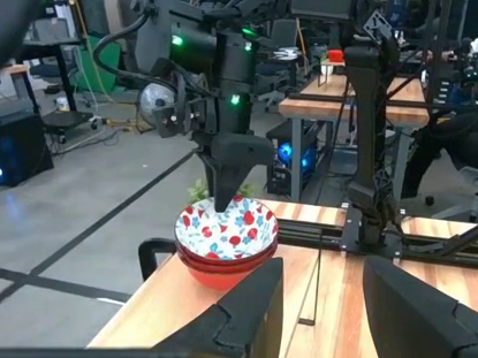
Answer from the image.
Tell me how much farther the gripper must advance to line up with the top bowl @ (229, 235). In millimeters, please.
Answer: That'd be 342 mm.
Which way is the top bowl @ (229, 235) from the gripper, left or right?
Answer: Left, I think.
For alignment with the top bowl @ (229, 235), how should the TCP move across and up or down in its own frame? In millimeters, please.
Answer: It's 92 mm left and 138 mm down.
